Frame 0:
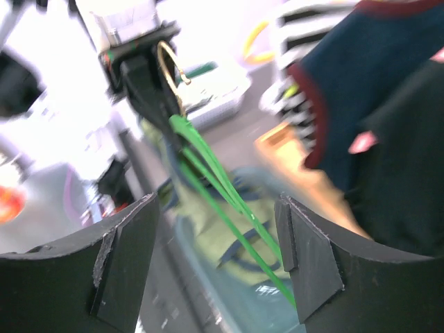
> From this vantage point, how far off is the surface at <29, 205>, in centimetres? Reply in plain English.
Approximately 76.1 centimetres.
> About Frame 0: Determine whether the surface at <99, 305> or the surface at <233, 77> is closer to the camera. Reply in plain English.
The surface at <99, 305> is closer.
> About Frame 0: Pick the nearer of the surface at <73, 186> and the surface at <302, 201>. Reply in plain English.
The surface at <302, 201> is closer.
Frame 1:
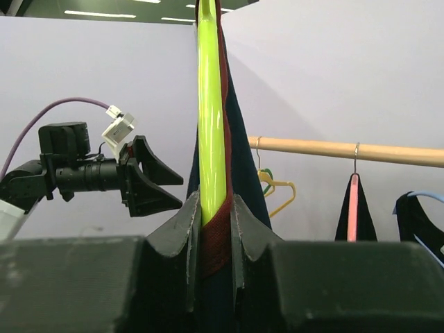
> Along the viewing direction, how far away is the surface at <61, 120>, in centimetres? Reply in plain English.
It's about 81.8 centimetres away.
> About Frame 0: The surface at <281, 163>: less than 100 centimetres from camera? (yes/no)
yes
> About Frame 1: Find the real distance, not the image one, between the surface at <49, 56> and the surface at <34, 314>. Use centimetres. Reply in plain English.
Best guess: 95.8 centimetres.
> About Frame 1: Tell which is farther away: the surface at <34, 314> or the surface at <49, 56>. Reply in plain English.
The surface at <49, 56> is farther.
